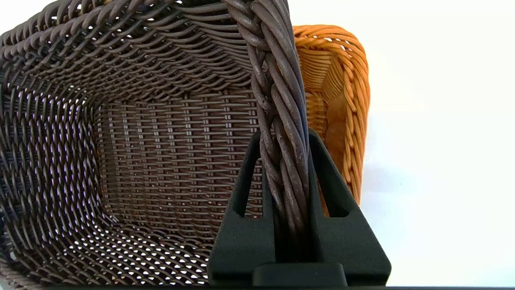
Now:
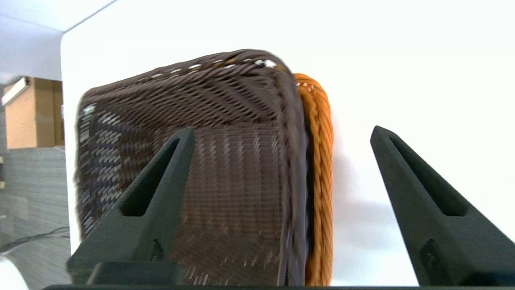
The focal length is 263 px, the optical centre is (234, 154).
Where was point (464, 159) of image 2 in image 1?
[445, 134]
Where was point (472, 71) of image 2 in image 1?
[465, 53]
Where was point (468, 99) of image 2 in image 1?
[457, 80]
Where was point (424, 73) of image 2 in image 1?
[423, 50]
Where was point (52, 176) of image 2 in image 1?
out of view
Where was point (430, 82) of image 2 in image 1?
[427, 60]
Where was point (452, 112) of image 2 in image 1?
[441, 90]
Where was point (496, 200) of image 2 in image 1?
[463, 171]
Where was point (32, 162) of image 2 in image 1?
out of view
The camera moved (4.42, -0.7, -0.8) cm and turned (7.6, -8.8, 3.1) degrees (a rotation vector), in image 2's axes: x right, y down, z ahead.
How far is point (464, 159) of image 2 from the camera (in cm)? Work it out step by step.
Same point in image 1: (445, 134)
Lens distortion: too large to triangulate
Depth ≈ 24.6 cm
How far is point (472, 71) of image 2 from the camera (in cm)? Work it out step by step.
Same point in image 1: (465, 53)
Lens distortion: too large to triangulate
Depth ≈ 24.0 cm
